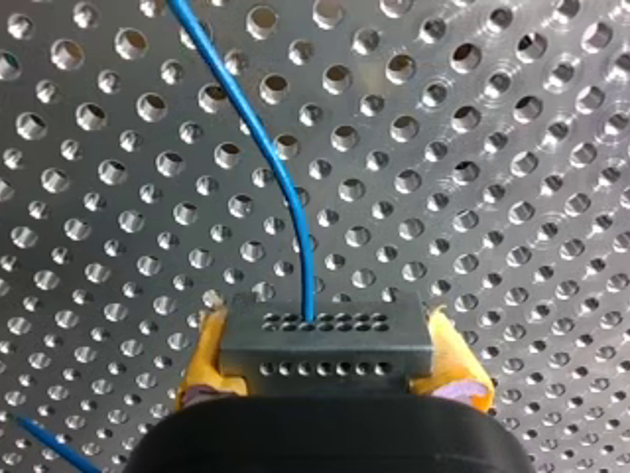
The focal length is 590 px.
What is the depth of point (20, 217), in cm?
21.3
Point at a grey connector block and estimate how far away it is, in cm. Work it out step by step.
Position in the image: (351, 353)
Endpoints: (221, 344), (430, 344)
Size in pixels = 430 − 221 = 209 px
Physical size ≈ 4.1 cm
Distance from the camera = focal length × physical size / size in pixels = 590 × 4.1 / 209 = 11.6 cm
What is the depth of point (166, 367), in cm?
25.9
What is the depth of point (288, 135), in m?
0.199
